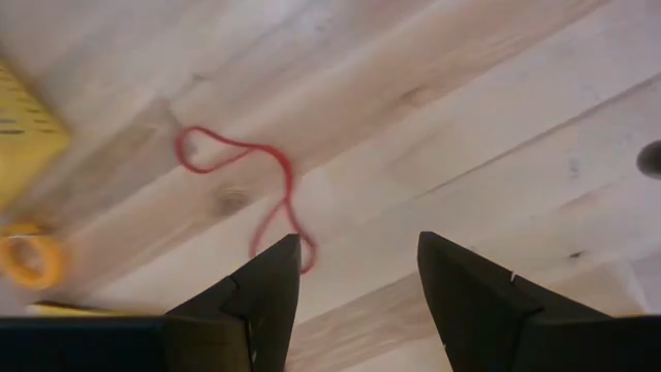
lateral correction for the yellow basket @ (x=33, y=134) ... left
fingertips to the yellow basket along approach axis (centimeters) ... 8
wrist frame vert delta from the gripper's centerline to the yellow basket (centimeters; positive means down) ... -2
